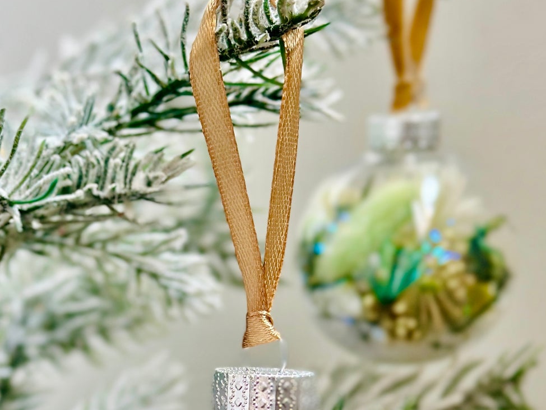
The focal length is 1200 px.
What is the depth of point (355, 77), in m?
0.566
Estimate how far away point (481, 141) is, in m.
0.537
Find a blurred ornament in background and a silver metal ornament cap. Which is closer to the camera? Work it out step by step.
Blurred ornament in background: pixel (403, 189), depth ≈ 43.1 cm
Silver metal ornament cap: pixel (260, 394), depth ≈ 27.8 cm
Depths: 27.8 < 43.1
Closer: silver metal ornament cap
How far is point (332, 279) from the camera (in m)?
0.440
